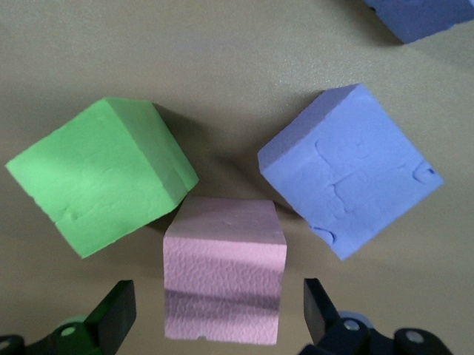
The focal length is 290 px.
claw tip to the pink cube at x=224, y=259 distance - 3.6 cm
